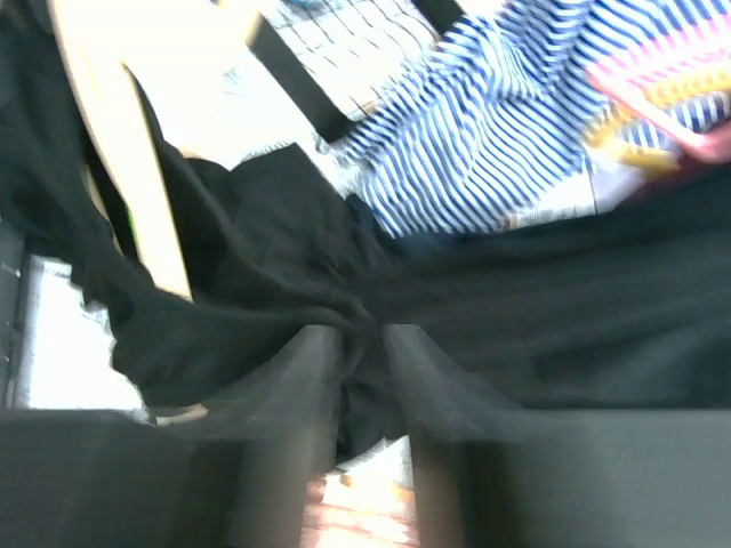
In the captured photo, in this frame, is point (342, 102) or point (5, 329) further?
point (342, 102)

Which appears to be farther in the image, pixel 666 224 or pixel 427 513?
pixel 666 224

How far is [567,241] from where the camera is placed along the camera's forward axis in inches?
8.99

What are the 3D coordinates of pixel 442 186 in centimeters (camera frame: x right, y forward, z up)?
(7.6, 44.6, 9.2)

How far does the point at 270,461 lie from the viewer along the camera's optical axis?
0.254 feet

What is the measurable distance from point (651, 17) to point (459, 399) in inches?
18.23

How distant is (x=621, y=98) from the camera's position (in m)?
0.150

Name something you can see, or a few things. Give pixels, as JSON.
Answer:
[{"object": "hanger", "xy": [126, 171]}]

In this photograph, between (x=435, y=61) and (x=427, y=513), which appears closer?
(x=427, y=513)

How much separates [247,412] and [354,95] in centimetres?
51.1

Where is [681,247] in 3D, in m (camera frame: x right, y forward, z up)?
(0.128, 0.181, 0.013)

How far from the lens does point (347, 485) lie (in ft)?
1.395

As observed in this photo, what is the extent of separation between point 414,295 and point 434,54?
0.972ft

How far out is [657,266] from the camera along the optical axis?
0.618 feet

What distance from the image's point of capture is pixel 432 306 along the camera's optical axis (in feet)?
0.890

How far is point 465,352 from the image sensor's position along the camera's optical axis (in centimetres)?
28.6

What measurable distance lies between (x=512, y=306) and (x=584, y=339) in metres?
0.042

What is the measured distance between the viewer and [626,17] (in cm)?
39.0
